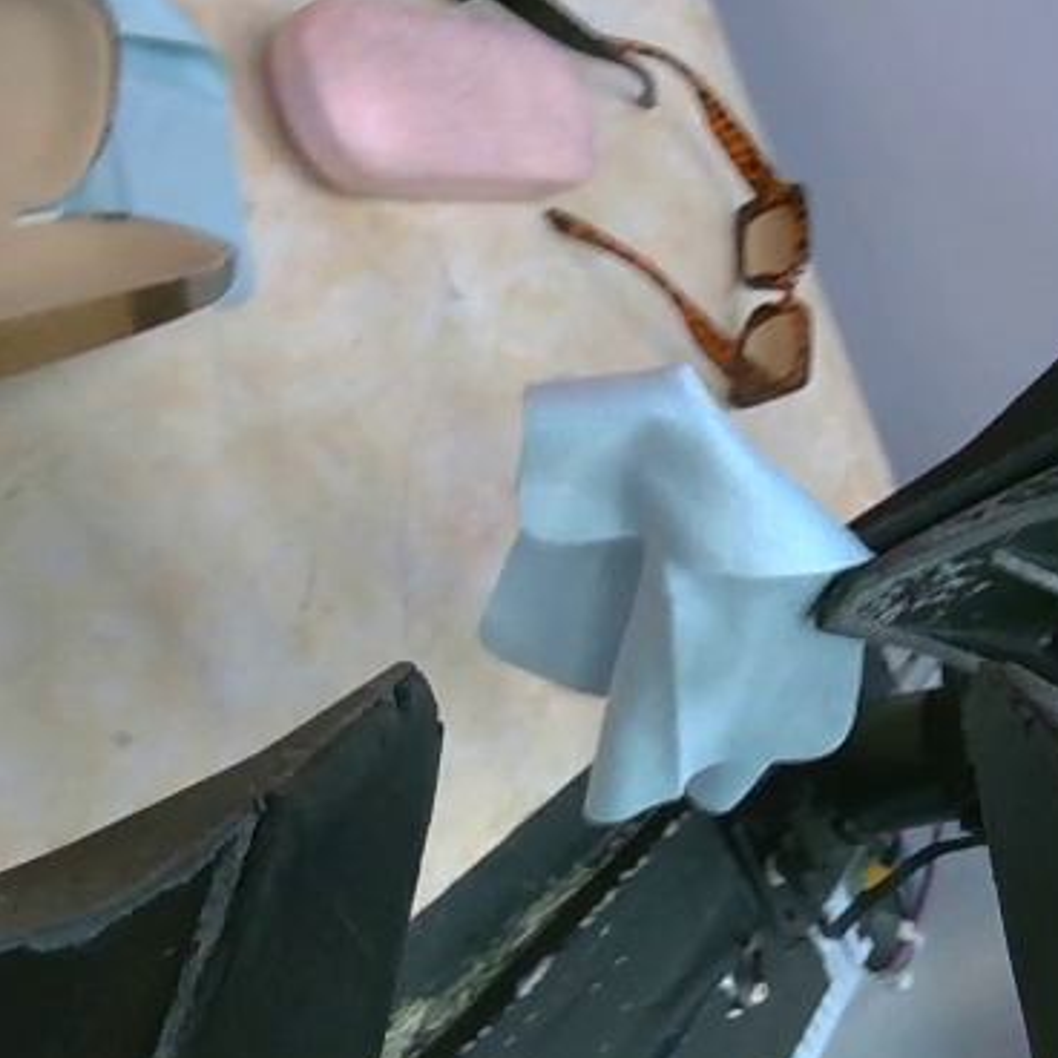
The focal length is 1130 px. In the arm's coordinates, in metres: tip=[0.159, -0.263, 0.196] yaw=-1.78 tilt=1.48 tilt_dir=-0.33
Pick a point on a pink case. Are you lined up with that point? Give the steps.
Pink case: at (412, 102)
Spot straight below the gripper: (30, 895)
Offset right in the image: about 0.023 m
Offset up in the image: about 0.262 m
Image right, in the arm's axes = (cos(yaw), sin(yaw)) = (cos(-1.78), sin(-1.78)) = (-0.208, -0.978)
Image up, in the arm's axes = (-sin(yaw), cos(yaw)) = (0.978, -0.208)
Move = offset right * image right + offset up * image up = 0.023 * (-0.208, -0.978) + 0.262 * (0.978, -0.208) = (0.251, -0.077) m
Goal = tip + move = (0.159, -0.263) + (0.251, -0.077) = (0.410, -0.340) m
Length of the move = sqrt(0.251^2 + (-0.077)^2) = 0.263 m
Lined up (within 0.02 m)? 0.263 >= 0.02, so no
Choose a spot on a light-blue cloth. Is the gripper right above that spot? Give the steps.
Light-blue cloth: at (162, 165)
Spot straight below the gripper: (30, 895)
Offset right in the image: about -0.031 m (as if seen from straight overhead; perspective puts the point's pixel right of the landing spot)
Offset up in the image: about 0.202 m
Image right, in the arm's axes = (cos(yaw), sin(yaw)) = (cos(-1.78), sin(-1.78)) = (-0.208, -0.978)
Image up, in the arm's axes = (-sin(yaw), cos(yaw)) = (0.978, -0.208)
Move = offset right * image right + offset up * image up = -0.031 * (-0.208, -0.978) + 0.202 * (0.978, -0.208) = (0.204, -0.012) m
Goal = tip + move = (0.159, -0.263) + (0.204, -0.012) = (0.363, -0.275) m
Length of the move = sqrt(0.204^2 + (-0.012)^2) = 0.204 m
Lined up (within 0.02 m)? 0.204 >= 0.02, so no
